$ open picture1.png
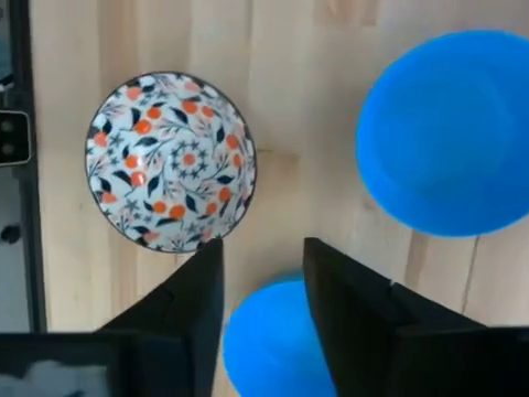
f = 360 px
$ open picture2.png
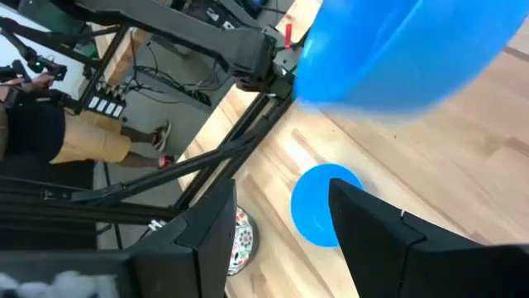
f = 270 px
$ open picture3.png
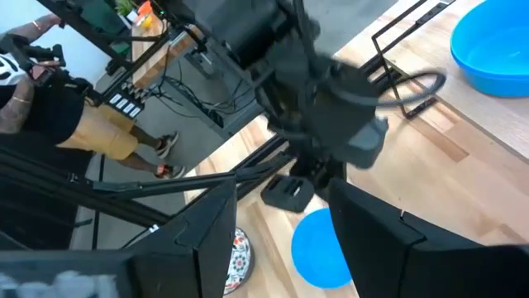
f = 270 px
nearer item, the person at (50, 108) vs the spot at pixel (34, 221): The person at (50, 108)
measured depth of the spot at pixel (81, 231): 268 cm
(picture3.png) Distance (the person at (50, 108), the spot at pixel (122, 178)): 144 cm
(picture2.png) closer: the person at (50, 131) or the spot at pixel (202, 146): The spot at pixel (202, 146)
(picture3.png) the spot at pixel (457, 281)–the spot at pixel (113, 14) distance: 249 cm
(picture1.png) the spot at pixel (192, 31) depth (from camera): 27 cm
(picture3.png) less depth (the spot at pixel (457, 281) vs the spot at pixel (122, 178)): The spot at pixel (457, 281)
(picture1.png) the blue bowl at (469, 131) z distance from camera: 26 cm
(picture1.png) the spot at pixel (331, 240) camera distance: 29 cm
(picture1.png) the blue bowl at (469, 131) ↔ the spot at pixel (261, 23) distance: 16 cm
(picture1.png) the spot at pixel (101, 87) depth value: 28 cm
